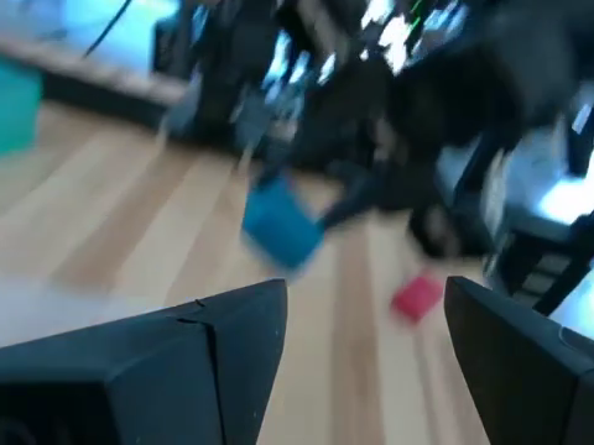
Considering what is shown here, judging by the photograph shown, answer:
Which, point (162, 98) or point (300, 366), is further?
point (162, 98)

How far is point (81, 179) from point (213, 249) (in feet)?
0.515

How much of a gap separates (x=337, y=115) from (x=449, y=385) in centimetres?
24.5

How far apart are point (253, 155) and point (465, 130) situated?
1.172 ft

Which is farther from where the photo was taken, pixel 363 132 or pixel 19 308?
pixel 19 308

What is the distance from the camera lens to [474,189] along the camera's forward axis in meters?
0.518

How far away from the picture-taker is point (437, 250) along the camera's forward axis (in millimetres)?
248

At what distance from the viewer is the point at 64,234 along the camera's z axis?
351 mm

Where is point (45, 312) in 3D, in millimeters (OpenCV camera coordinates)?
(-172, 62, 286)

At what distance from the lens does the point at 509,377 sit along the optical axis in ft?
0.237

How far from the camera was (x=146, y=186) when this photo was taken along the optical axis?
438mm

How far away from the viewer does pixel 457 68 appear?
190 mm

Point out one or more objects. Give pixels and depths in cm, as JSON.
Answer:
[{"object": "red block", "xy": [416, 297], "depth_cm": 37.8}, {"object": "blue block", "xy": [284, 223], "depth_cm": 16.0}]

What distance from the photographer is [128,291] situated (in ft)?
1.043

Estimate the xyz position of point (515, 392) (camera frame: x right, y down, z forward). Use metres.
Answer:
(0.040, 0.031, 0.070)

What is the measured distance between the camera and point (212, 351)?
6.5 centimetres

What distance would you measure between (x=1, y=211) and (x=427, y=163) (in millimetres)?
350

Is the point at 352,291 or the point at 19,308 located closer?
the point at 19,308
